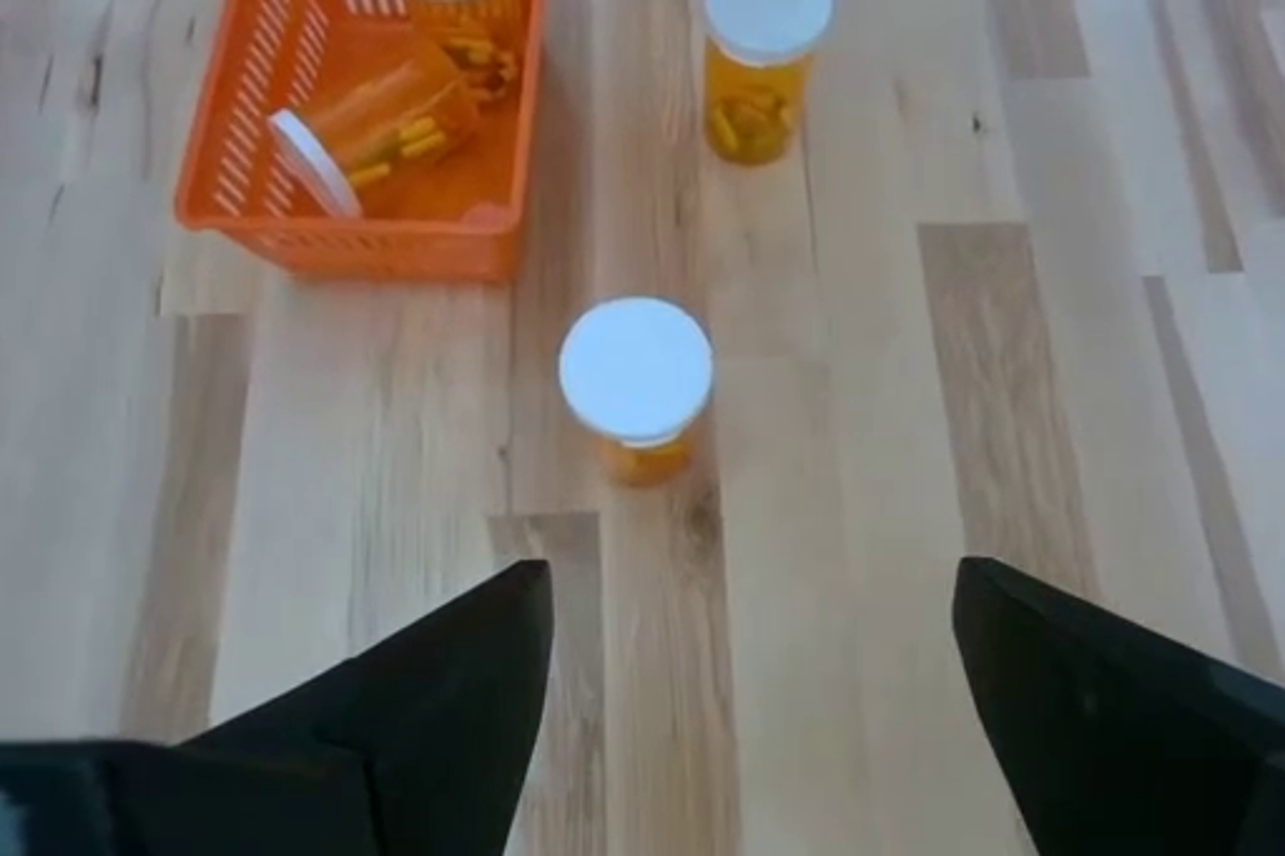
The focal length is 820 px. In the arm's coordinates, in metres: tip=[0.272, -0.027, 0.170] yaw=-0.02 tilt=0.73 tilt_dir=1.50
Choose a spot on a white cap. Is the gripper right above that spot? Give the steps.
White cap: pixel (307, 156)
Going straight down, the gripper lands at: (700, 706)
Offset right in the image ≈ -0.140 m
Offset up in the image ≈ 0.180 m
Image right, in the arm's axes = (cos(yaw), sin(yaw)) = (cos(-0.02), sin(-0.02)) = (1.000, -0.020)
Image up, in the arm's axes = (-sin(yaw), cos(yaw)) = (0.020, 1.000)
Move = offset right × image right + offset up × image up = -0.140 × (1.000, -0.020) + 0.180 × (0.020, 1.000) = (-0.136, 0.183) m
Goal = tip + move = (0.272, -0.027) + (-0.136, 0.183) = (0.136, 0.156) m
Distance to move = √((-0.136)² + 0.183²) = 0.228 m
Lined up (within 0.02 m)? 0.228 ≥ 0.02, so no
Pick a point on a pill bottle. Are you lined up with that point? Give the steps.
Pill bottle: pixel (636, 355)
Going straight down, the gripper lands at: (700, 706)
Offset right in the image ≈ -0.022 m
Offset up in the image ≈ 0.094 m
Image right, in the arm's axes = (cos(yaw), sin(yaw)) = (cos(-0.02), sin(-0.02)) = (1.000, -0.020)
Image up, in the arm's axes = (-sin(yaw), cos(yaw)) = (0.020, 1.000)
Move = offset right × image right + offset up × image up = -0.022 × (1.000, -0.020) + 0.094 × (0.020, 1.000) = (-0.020, 0.094) m
Goal = tip + move = (0.272, -0.027) + (-0.020, 0.094) = (0.252, 0.067) m
Distance to move = √((-0.020)² + 0.094²) = 0.096 m
Lined up (within 0.02 m)? 0.096 ≥ 0.02, so no
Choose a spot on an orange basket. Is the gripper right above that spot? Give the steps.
Orange basket: pixel (294, 41)
Going straight down, the gripper lands at: (700, 706)
Offset right in the image ≈ -0.161 m
Offset up in the image ≈ 0.247 m
Image right, in the arm's axes = (cos(yaw), sin(yaw)) = (cos(-0.02), sin(-0.02)) = (1.000, -0.020)
Image up, in the arm's axes = (-sin(yaw), cos(yaw)) = (0.020, 1.000)
Move = offset right × image right + offset up × image up = -0.161 × (1.000, -0.020) + 0.247 × (0.020, 1.000) = (-0.156, 0.250) m
Goal = tip + move = (0.272, -0.027) + (-0.156, 0.250) = (0.116, 0.223) m
Distance to move = √((-0.156)² + 0.250²) = 0.295 m
Lined up (within 0.02 m)? 0.295 ≥ 0.02, so no
